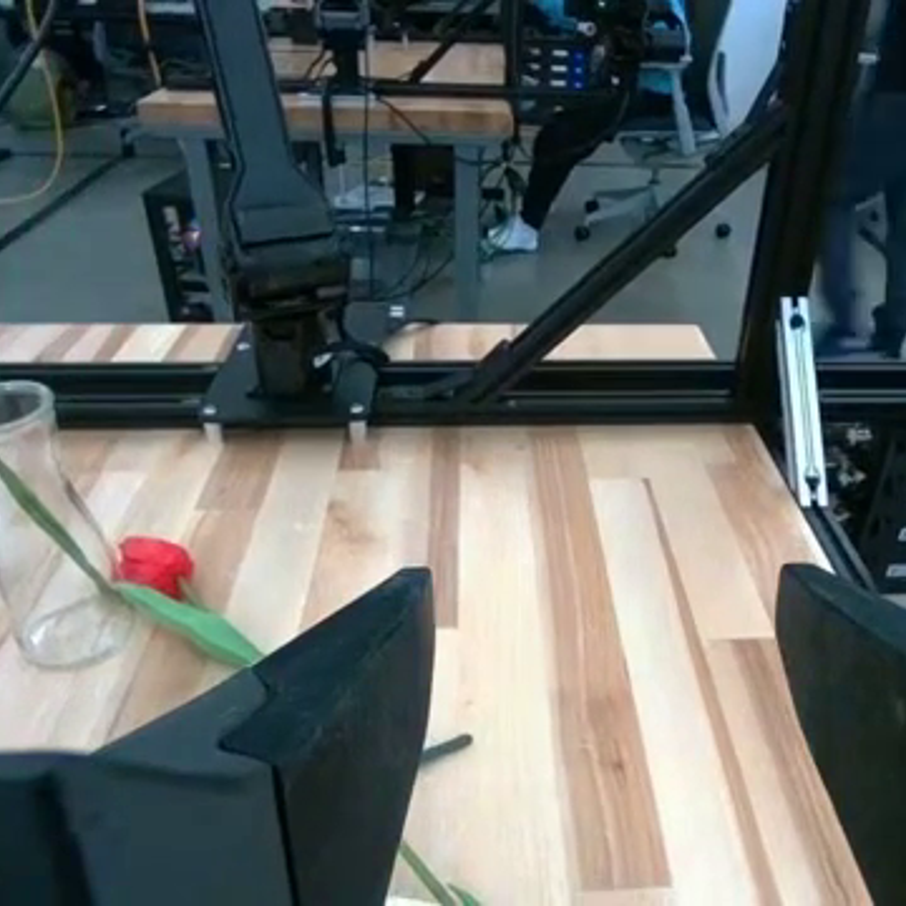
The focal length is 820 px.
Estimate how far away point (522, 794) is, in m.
0.367
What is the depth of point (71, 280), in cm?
287.5
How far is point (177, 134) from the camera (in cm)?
166.8
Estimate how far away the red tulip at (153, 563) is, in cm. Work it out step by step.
Real span ≈ 4.0 cm
Edge pixels: (120, 552), (189, 575)
Span in the image = √((189 - 120)² + (575 - 552)²) = 73 px
Distance from the camera = focal length × real span / span in the image = 820 × 4.0 / 73 = 44.9 cm
